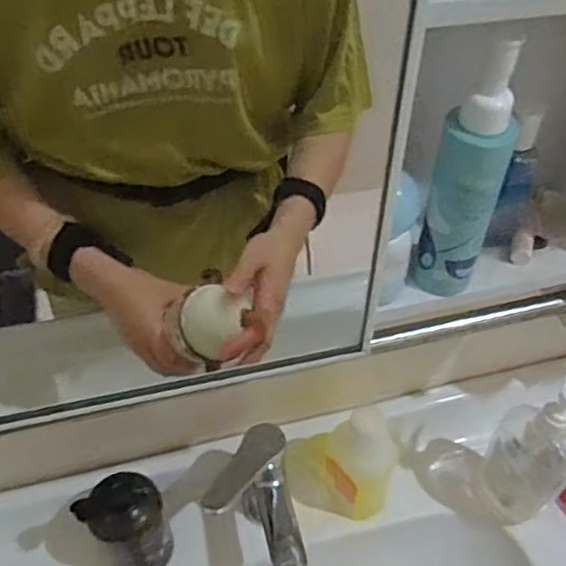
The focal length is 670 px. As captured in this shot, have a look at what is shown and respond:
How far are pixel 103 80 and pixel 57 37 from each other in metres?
0.056

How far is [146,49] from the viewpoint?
2.233 feet

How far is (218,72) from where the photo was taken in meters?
0.682

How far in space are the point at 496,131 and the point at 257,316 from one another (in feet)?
1.030

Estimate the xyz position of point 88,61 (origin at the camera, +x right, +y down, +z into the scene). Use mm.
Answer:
(-184, -210, 663)

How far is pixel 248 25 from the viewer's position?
2.249 feet

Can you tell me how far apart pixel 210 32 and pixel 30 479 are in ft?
1.491

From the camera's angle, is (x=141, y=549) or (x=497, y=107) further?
(x=141, y=549)

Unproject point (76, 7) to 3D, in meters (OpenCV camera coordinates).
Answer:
(-0.186, -0.249, 0.634)

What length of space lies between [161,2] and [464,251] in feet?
1.305

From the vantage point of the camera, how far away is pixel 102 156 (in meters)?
0.728

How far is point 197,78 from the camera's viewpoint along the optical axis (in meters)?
0.689

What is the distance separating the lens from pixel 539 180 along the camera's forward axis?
0.521 m

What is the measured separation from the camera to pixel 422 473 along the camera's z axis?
0.732 metres

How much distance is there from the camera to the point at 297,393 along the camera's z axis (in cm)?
73.7

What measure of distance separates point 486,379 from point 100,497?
0.458 metres

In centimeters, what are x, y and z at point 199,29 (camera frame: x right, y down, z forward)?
(-7.8, -24.1, 66.1)

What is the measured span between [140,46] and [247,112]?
0.413 ft

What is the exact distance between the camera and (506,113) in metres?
0.375
